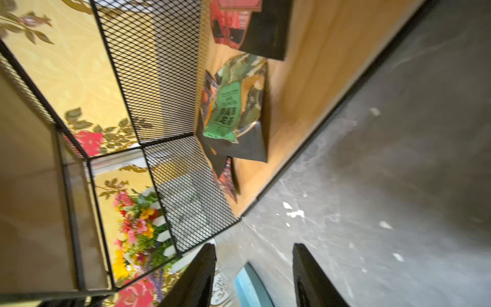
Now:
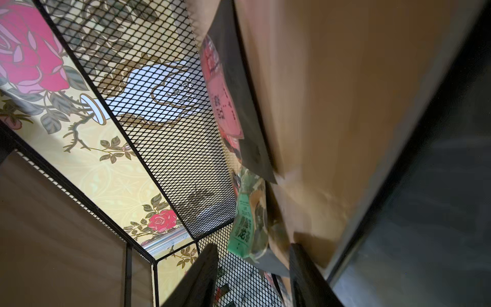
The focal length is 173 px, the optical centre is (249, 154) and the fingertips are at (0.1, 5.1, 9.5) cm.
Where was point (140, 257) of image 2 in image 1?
[70, 148]
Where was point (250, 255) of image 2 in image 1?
[232, 134]
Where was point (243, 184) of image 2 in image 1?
[232, 74]
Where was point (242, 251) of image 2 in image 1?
[222, 132]
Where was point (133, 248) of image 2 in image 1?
[63, 133]
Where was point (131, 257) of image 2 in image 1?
[62, 143]
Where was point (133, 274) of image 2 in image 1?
[68, 163]
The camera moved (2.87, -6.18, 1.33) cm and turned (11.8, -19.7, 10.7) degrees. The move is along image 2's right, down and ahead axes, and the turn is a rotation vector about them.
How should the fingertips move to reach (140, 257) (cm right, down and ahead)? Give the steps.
Same point in image 1: (70, 148)
Lens distortion: small, but non-square pixels can throw off triangulation
Estimated depth ≈ 23.0 cm
Right of the camera ≈ -14.7 cm
Down from the camera ≈ 12.9 cm
From the fingertips = (right, down, depth) − fingertips = (-14.7, 12.9, 23.0) − (0.1, 5.1, 9.5) = (-14.8, 7.8, 13.5) cm
Between the fingers? no
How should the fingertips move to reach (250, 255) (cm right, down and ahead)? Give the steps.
Same point in image 1: (232, 134)
Lens distortion: small, but non-square pixels can throw off triangulation
Estimated depth ≈ 12.8 cm
Right of the camera ≈ 0.1 cm
Down from the camera ≈ 7.0 cm
From the fingertips = (right, down, depth) − fingertips = (0.1, 7.0, 12.8) − (0.1, 5.1, 9.5) = (0.0, 1.9, 3.3) cm
Between the fingers? no
